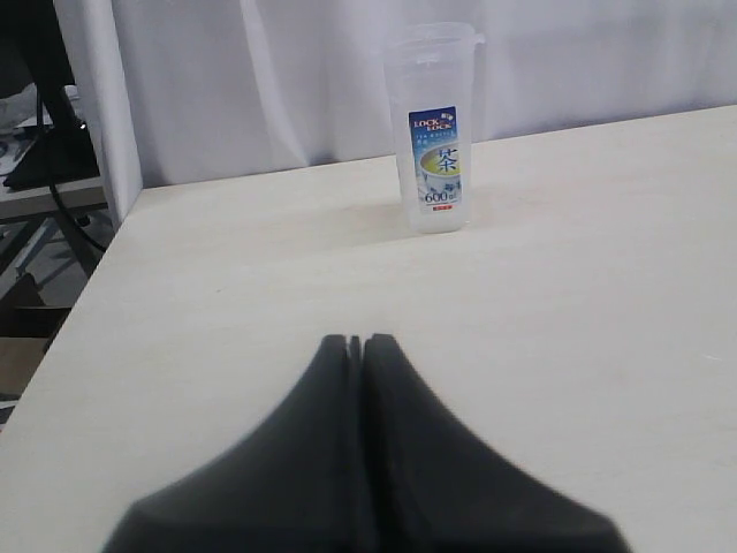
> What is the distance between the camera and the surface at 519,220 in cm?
The camera sees the surface at 519,220 at a depth of 52.1 centimeters.
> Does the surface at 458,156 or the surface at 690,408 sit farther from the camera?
From the camera's viewpoint, the farther of the surface at 458,156 and the surface at 690,408 is the surface at 458,156.
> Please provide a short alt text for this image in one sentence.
A robot gripper faces a clear bottle standing on a light-coloured table.
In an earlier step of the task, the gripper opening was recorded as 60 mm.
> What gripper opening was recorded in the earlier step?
60 mm
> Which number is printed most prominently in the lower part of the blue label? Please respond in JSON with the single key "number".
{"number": 600}
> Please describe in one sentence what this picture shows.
A translucent lidded bottle with a blue label stands on a pale tabletop in front of a white curtain, with dark gripper fingers in the foreground.
